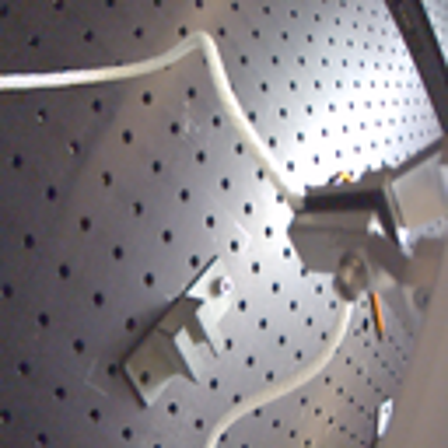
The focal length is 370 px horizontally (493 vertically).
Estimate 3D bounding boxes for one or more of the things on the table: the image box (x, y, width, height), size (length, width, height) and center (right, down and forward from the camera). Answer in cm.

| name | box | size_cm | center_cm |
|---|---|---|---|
| gray metal bracket | [122, 259, 112, 147] | [8.8, 3.2, 2.9] | [-2.1, 5.4, 23.3] |

